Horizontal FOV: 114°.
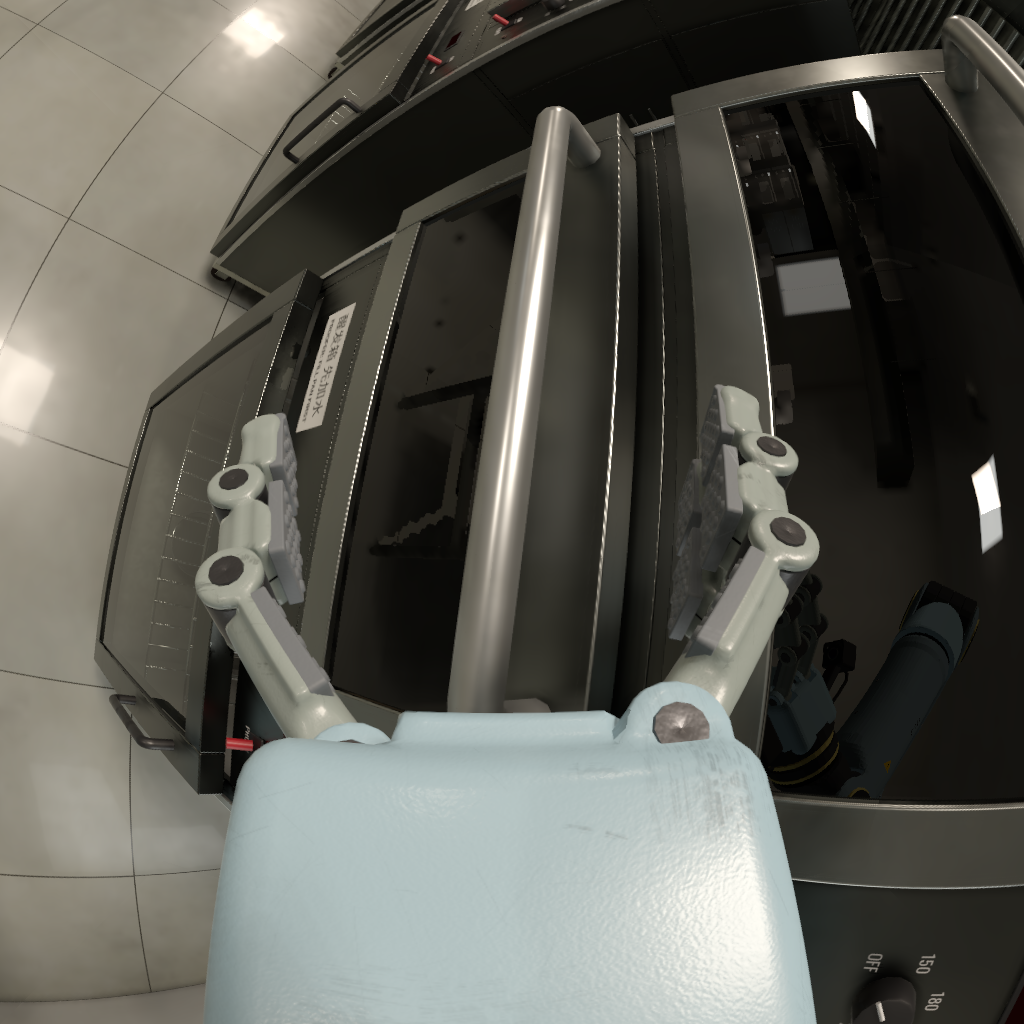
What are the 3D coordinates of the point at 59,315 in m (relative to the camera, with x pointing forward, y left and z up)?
(0.926, 1.202, 0.522)

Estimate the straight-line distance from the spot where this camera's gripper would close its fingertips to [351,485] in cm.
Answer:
28.5

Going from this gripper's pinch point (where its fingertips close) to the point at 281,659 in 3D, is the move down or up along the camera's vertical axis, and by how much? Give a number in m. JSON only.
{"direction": "down", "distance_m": 0.045}

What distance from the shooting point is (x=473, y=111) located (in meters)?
0.741

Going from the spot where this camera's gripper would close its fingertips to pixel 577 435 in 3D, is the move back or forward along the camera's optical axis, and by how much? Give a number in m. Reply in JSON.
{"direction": "forward", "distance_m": 0.142}

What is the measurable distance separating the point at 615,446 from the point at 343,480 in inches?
9.31

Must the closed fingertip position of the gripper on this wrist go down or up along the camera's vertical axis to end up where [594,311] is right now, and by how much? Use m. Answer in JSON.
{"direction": "up", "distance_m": 0.104}

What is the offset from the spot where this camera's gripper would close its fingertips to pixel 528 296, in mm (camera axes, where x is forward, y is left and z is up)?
(107, -13, 91)

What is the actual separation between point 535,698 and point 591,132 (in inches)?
17.14

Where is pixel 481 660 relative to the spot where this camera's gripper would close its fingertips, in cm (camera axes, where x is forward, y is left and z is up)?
(6.7, 0.8, -8.3)

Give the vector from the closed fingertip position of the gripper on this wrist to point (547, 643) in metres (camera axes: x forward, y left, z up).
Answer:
(0.119, -0.023, -0.089)

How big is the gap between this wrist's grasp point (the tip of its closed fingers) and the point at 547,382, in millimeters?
177

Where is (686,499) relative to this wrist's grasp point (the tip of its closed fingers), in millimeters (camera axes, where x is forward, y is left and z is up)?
(0, -56, -17)

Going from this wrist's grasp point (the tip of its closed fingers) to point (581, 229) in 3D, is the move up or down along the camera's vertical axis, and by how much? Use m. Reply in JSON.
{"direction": "up", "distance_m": 0.181}

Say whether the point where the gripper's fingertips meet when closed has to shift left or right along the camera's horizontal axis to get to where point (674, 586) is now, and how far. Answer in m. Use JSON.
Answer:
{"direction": "right", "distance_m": 0.048}

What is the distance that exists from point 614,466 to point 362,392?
0.833 ft

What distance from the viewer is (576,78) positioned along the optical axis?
64.6cm

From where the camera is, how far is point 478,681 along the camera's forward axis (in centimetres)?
20.9

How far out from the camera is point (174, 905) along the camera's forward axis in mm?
1031

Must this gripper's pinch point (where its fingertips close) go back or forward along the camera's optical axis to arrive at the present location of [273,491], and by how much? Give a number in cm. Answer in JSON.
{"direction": "back", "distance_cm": 3.5}
